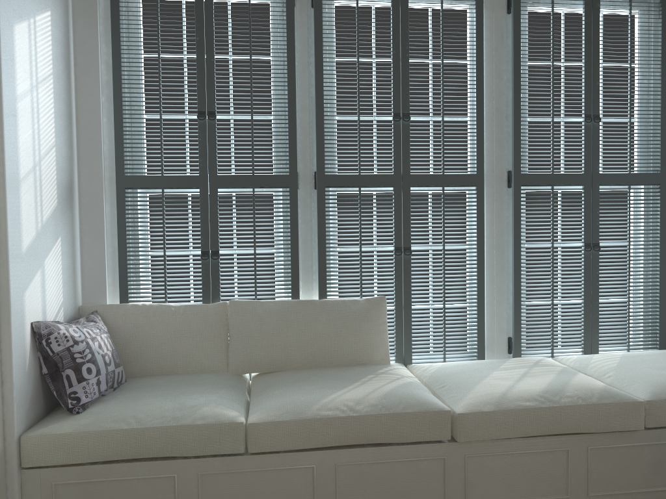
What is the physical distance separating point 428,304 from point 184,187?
135cm

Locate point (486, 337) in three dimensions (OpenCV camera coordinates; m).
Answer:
(0.81, 0.47, 3.05)

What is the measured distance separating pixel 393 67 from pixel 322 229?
0.88 metres

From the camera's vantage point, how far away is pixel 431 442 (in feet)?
7.25

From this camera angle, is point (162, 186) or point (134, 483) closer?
point (134, 483)

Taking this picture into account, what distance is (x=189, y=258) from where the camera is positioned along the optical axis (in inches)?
110

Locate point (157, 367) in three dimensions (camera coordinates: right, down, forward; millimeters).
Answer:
(-804, 541, 2644)

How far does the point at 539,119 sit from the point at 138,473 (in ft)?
8.33

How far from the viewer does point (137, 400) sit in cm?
228

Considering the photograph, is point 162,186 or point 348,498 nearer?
point 348,498

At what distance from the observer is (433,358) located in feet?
9.72

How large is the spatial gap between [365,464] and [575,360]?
135 centimetres

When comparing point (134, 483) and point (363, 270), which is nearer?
point (134, 483)

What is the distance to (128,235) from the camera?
9.02ft

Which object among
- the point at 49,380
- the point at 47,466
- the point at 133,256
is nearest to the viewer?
the point at 47,466

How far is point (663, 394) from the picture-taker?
234cm

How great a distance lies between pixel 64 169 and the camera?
2540mm

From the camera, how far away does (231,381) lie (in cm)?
257

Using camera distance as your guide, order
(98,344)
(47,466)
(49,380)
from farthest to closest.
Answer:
(98,344) → (49,380) → (47,466)

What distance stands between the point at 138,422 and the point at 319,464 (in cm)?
68

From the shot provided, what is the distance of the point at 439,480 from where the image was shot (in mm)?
2210

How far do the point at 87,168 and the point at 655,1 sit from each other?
10.1 feet

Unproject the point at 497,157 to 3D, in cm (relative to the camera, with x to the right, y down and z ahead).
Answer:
(86, -48, 302)
